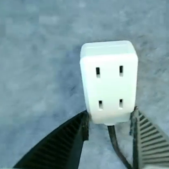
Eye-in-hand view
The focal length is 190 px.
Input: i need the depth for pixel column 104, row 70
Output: 10 cm
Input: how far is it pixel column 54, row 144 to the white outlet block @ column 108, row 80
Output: 5 cm
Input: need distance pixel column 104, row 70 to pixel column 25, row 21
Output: 5 cm
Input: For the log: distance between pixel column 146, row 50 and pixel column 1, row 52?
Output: 9 cm
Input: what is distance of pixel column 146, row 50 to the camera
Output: 13 cm
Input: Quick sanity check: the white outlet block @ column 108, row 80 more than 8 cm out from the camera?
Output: yes
